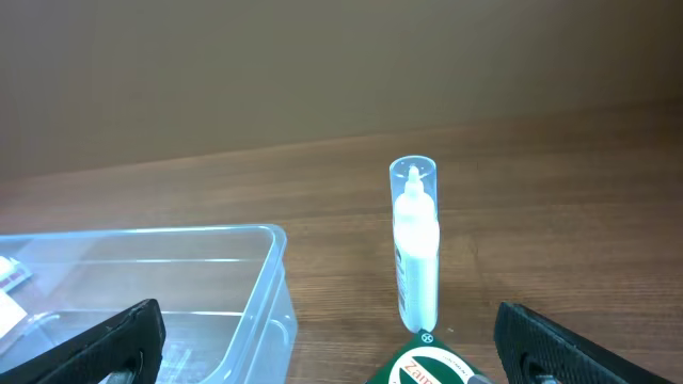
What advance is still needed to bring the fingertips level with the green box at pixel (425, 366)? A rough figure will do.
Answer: Around 8 cm.
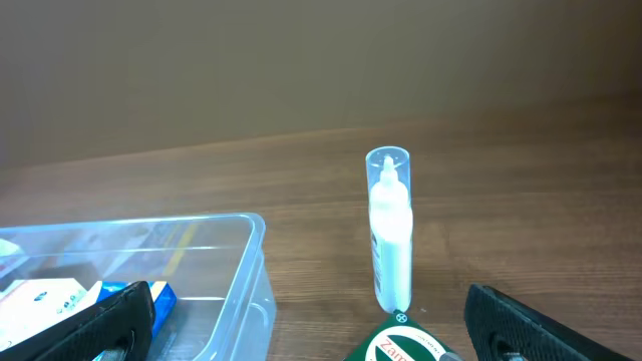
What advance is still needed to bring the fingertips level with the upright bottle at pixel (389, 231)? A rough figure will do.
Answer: Around 11 cm.
